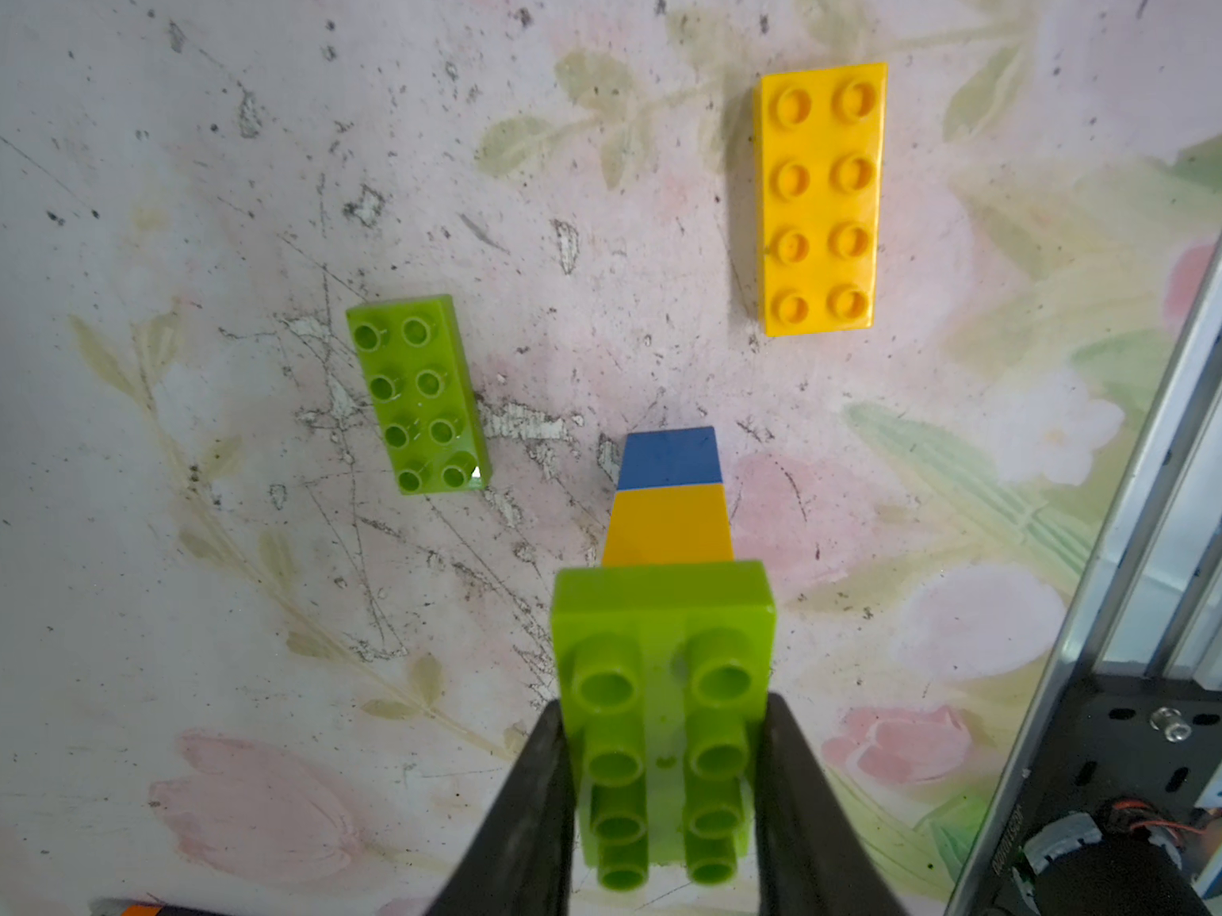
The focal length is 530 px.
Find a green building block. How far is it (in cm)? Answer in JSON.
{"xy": [407, 339], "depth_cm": 16.8}
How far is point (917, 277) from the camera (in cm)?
17.2
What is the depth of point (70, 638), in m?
0.23
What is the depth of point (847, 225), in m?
0.14
